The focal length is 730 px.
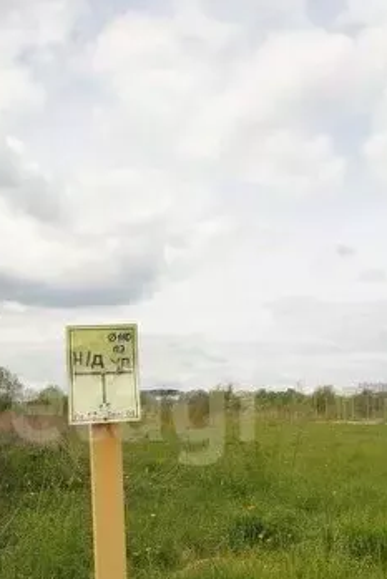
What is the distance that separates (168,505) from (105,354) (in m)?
5.99

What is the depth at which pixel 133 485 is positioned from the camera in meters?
8.75

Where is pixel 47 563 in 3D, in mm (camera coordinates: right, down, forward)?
(-905, 1700, 4264)

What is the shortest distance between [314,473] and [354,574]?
19.7 ft

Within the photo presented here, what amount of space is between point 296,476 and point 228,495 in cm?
153

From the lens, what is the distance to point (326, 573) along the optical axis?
4017 mm

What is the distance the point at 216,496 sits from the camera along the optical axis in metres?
7.74

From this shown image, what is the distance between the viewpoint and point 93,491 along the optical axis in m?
1.51

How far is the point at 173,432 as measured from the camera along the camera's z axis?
726 inches

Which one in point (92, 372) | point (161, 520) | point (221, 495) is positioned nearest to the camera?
point (92, 372)

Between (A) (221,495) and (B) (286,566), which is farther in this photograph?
(A) (221,495)

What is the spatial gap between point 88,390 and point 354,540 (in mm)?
4065

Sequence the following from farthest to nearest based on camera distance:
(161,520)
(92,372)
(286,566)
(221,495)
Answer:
(221,495) > (161,520) > (286,566) > (92,372)

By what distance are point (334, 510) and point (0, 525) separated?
10.4ft

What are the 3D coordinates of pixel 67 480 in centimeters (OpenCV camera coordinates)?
(-171, 260, 953)

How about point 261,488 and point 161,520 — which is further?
point 261,488

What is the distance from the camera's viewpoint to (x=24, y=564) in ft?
14.1

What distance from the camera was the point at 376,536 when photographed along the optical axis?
502 cm

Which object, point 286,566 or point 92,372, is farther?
point 286,566

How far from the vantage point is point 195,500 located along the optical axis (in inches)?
298

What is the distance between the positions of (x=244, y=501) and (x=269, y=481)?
112cm

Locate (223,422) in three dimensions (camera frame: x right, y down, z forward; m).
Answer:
(0.62, 2.75, 14.83)

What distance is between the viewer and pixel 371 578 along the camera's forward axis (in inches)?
154
